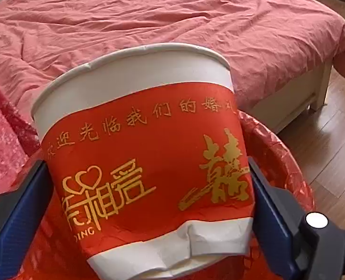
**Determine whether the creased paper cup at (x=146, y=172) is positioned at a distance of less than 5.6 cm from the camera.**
Nope.

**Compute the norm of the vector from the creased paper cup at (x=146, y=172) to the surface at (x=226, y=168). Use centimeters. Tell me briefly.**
Estimated: 2.6 cm.

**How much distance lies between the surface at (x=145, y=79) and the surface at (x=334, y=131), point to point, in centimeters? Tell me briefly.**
That's roughly 123.5 cm.

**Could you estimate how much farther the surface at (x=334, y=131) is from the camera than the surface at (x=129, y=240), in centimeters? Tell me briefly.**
102.4 cm.

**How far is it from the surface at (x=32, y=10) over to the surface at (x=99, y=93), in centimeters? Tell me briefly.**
About 156.4 cm, straight-line.

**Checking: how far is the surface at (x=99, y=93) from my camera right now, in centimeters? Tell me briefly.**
It's 10.1 cm away.

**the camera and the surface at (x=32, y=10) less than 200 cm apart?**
Yep.

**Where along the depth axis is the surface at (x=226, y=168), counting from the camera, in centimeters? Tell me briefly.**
About 9.6 cm from the camera.

